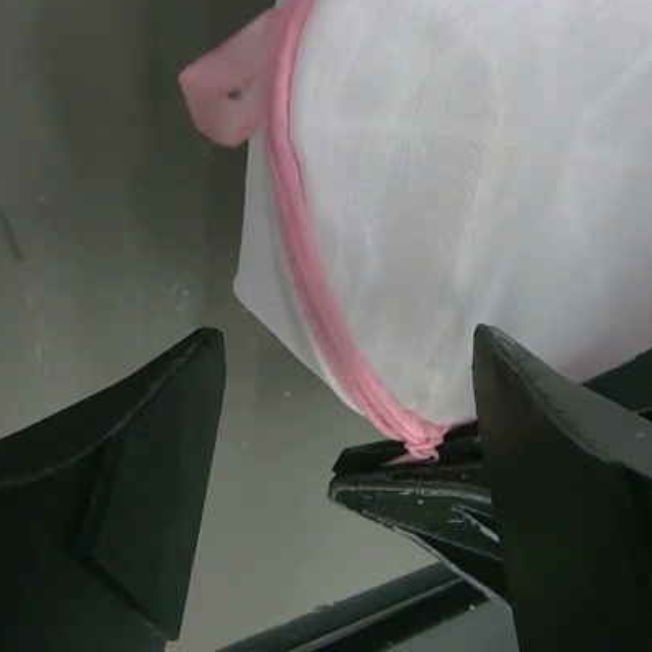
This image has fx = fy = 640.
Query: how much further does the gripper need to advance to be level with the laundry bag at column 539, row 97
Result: about 6.0 centimetres
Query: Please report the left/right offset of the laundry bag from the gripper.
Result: right: 5.0 centimetres
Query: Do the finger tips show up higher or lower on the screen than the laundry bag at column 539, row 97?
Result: lower
